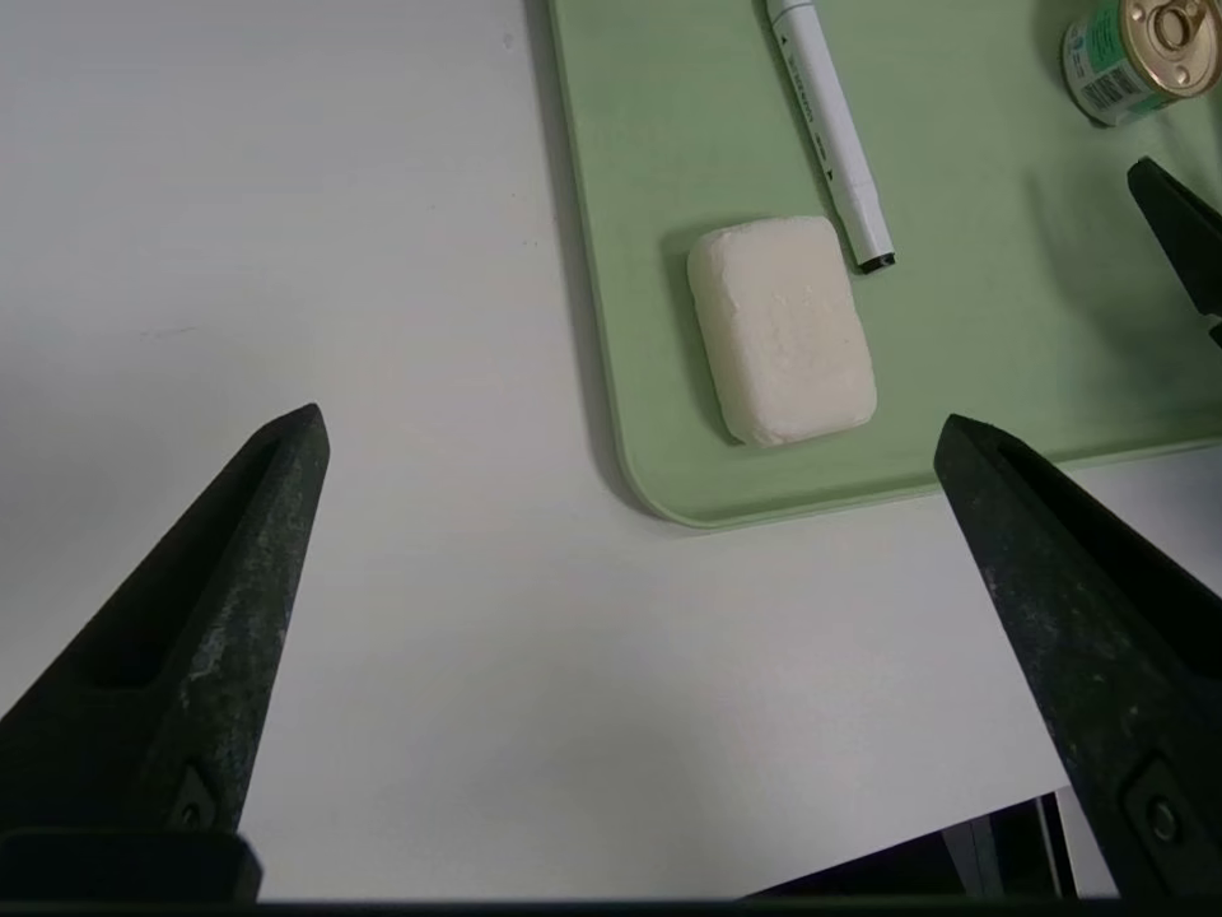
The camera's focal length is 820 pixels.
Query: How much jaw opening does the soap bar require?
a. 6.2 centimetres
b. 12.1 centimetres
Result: a
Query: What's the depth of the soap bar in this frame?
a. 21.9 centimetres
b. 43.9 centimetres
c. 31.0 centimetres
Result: c
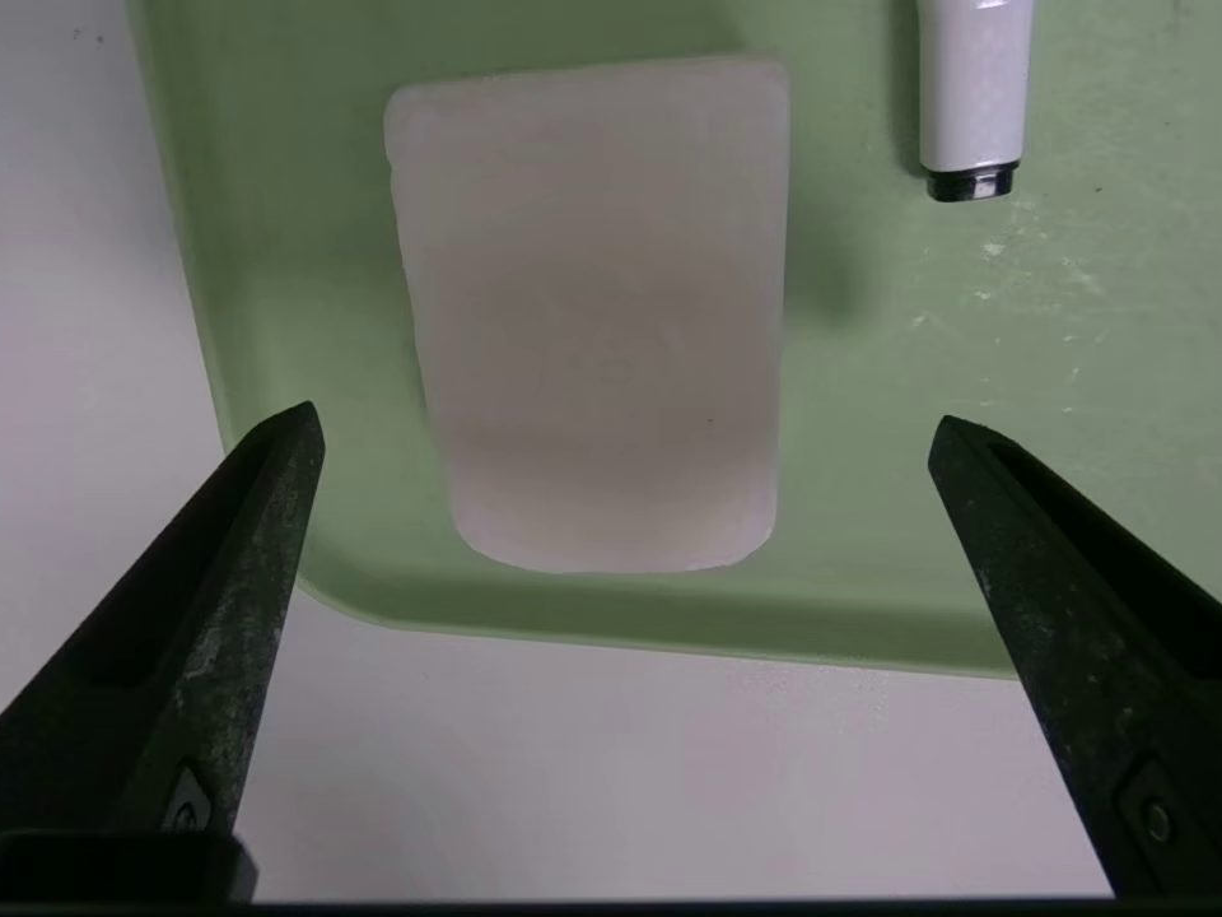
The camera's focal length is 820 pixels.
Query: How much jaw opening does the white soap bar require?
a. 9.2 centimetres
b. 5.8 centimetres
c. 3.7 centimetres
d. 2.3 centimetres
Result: b
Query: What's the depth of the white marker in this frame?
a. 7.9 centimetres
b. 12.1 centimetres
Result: b
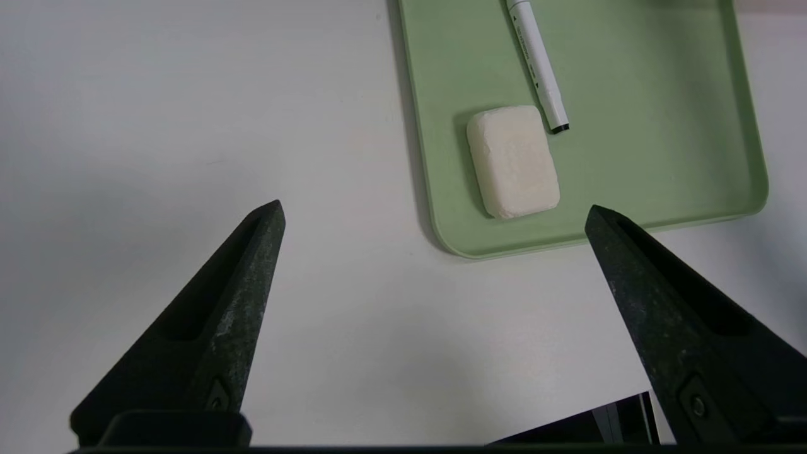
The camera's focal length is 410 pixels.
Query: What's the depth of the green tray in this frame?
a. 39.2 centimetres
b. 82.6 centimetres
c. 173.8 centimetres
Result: a
